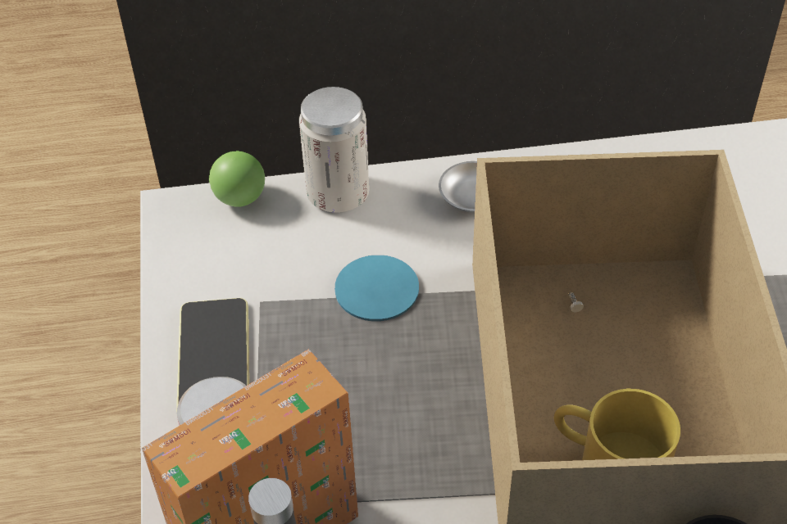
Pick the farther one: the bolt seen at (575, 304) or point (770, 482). the bolt seen at (575, 304)
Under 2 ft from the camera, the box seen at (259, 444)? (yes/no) no
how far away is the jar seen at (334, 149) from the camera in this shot 4.4 ft
